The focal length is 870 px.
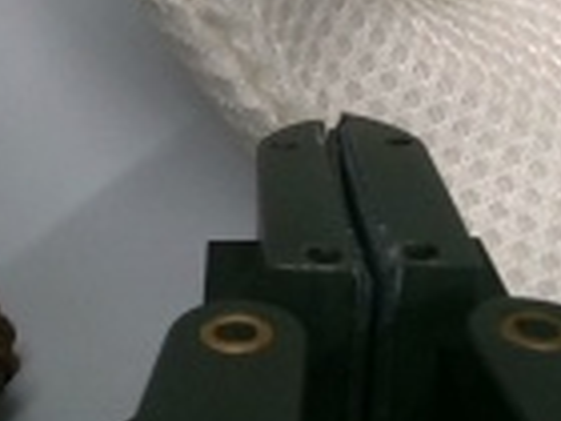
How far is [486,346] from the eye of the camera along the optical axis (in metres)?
0.07

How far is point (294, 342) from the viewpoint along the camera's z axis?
7.1cm

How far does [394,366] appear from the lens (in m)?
0.08

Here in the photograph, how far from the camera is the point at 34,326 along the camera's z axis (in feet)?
0.38

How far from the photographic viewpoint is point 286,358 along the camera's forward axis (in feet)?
0.23

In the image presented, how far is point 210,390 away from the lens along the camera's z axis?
0.215ft

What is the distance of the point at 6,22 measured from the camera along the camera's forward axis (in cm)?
12.4

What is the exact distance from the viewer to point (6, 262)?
0.12 meters
